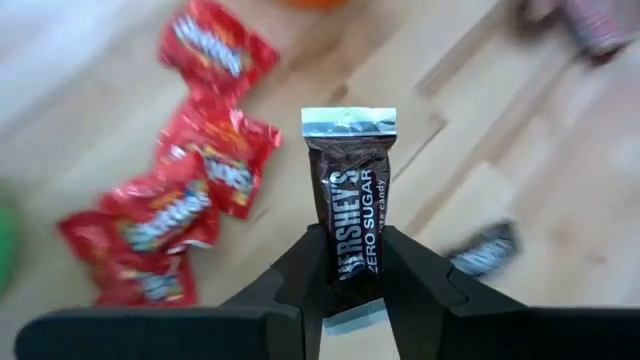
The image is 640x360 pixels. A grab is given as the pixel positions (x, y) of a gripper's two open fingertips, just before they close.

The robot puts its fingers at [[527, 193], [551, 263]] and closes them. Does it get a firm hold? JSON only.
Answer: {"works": false, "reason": "misses"}

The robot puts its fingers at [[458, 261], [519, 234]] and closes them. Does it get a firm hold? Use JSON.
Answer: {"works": false, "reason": "finger_hits_object"}

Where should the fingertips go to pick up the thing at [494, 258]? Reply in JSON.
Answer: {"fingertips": [[473, 222], [501, 277]]}

